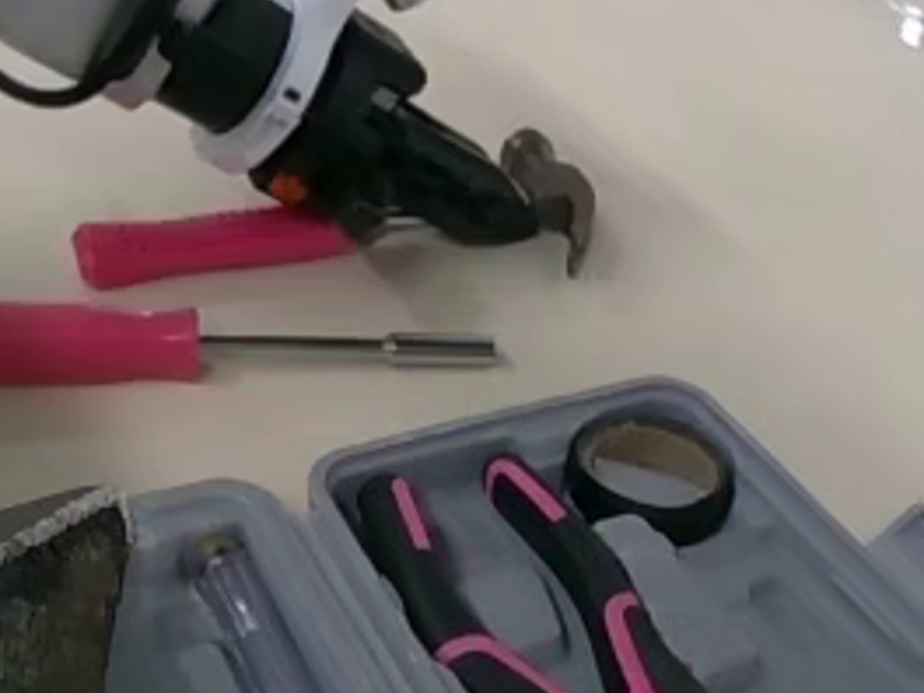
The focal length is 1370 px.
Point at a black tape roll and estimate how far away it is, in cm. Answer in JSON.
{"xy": [628, 463], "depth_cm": 36.6}
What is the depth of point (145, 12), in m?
0.383
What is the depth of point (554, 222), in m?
0.476
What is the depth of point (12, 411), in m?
0.375
